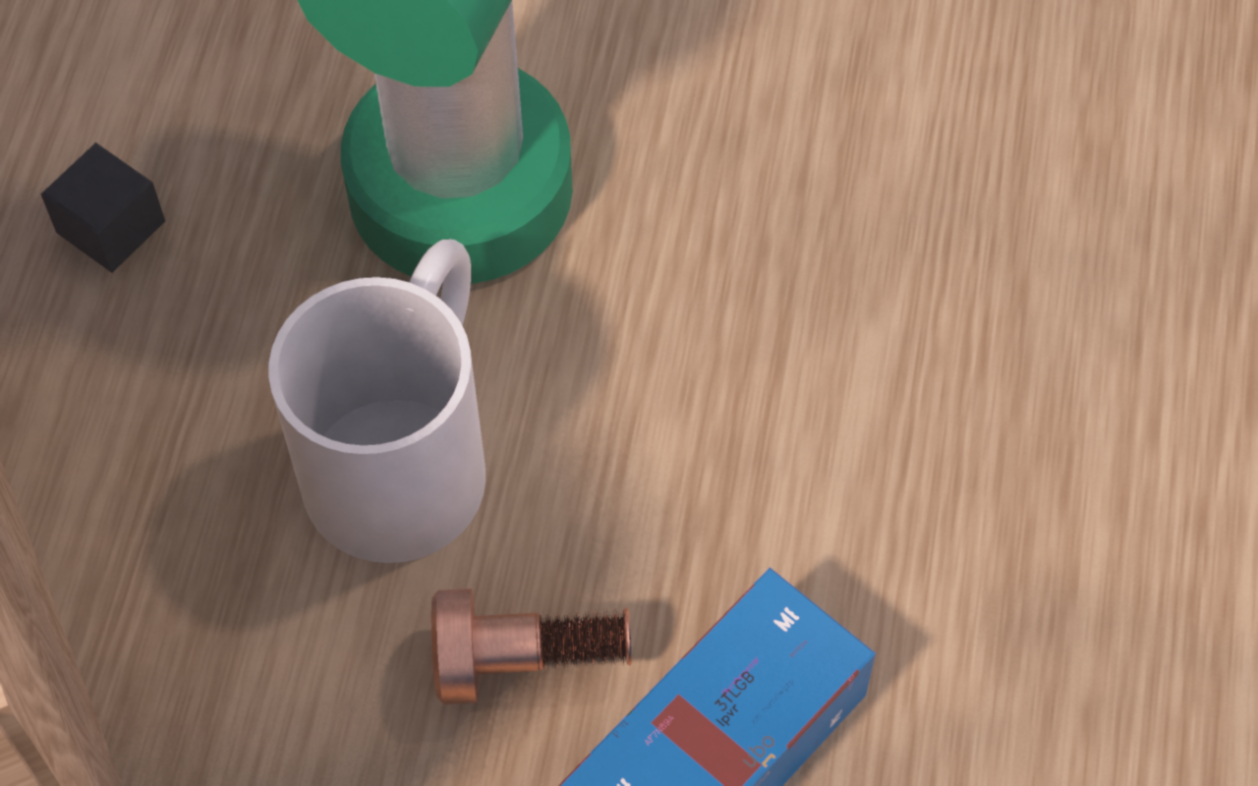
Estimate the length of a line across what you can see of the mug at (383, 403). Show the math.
Real size ≈ 6.4 cm
Endpoints: (277, 411), (475, 397)
Apparent size = √((475 − 277)² + (411 − 397)²) = 198 px
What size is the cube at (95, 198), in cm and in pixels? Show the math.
Real size ≈ 3.8 cm
Endpoints: (67, 170), (141, 244)
Apparent size = √((141 − 67)² + (244 − 170)²) = 105 px
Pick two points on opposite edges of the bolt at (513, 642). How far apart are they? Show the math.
Real size ≈ 6.5 cm
Endpoints: (432, 647), (630, 636)
Apparent size = √((630 − 432)² + (647 − 636)²) = 198 px
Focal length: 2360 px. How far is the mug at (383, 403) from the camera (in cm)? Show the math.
Distance = focal length × real size / apparent size = 2360 × 6.4 / 198 = 76.3 cm
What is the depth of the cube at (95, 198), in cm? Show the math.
Distance = focal length × real size / apparent size = 2360 × 3.8 / 105 = 85.4 cm
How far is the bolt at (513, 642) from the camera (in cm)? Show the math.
Distance = focal length × real size / apparent size = 2360 × 6.5 / 198 = 77.5 cm
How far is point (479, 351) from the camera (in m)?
0.861
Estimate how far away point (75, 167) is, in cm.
86.6
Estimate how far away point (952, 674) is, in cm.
80.1
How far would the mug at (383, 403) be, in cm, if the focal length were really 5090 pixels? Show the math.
Distance = focal length × real size / apparent size = 5090 × 6.4 / 198 = 164.5 cm
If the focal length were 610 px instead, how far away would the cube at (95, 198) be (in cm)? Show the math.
Distance = focal length × real size / apparent size = 610 × 3.8 / 105 = 22.1 cm
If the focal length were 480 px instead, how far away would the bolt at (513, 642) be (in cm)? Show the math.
Distance = focal length × real size / apparent size = 480 × 6.5 / 198 = 15.8 cm
